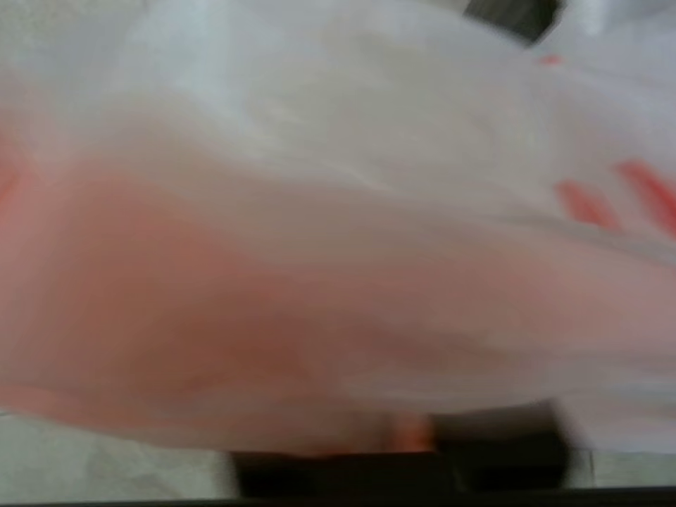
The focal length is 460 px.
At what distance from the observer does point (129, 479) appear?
40.4 centimetres

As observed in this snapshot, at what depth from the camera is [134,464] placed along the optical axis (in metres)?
0.402

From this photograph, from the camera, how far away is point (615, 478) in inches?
15.91

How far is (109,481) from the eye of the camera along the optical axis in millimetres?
404

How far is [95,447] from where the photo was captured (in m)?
0.402

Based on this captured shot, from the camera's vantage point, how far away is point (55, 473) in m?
0.404

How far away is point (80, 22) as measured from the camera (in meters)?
0.350

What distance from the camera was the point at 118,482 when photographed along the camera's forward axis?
1.327 feet

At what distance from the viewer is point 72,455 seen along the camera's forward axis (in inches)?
15.83
